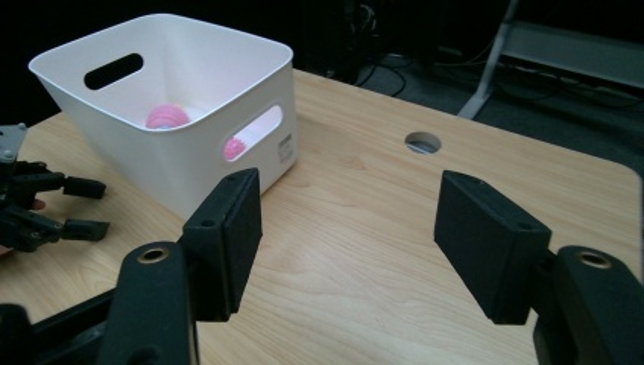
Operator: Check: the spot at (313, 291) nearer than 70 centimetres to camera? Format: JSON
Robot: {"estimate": true}
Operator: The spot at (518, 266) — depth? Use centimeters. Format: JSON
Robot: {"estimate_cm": 7.0}
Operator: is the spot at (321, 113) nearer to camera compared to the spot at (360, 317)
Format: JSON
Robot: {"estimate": false}
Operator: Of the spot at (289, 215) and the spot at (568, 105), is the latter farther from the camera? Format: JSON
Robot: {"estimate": true}
